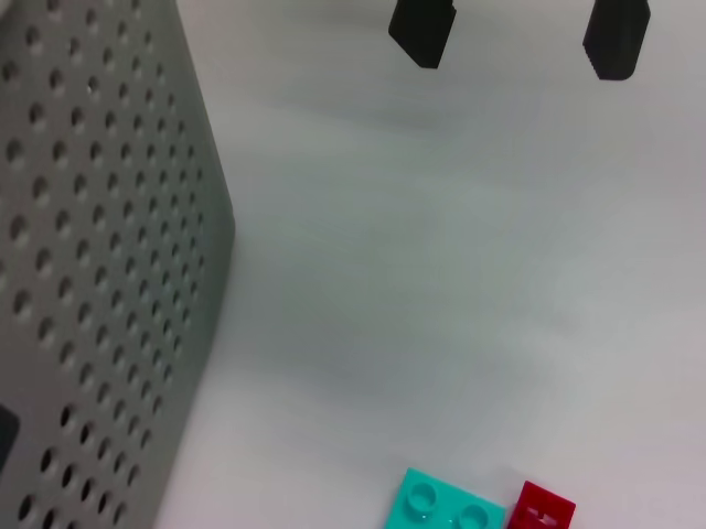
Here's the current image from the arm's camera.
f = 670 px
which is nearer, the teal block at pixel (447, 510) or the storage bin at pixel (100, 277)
The storage bin is nearer the lens.
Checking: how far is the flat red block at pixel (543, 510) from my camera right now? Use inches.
7.7 in, roughly.
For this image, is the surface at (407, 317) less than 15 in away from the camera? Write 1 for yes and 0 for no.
1
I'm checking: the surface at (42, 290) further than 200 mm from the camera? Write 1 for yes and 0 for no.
0
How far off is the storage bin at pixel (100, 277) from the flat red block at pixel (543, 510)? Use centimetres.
About 13.9 cm.
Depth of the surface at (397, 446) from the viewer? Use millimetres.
Maybe 221 mm.
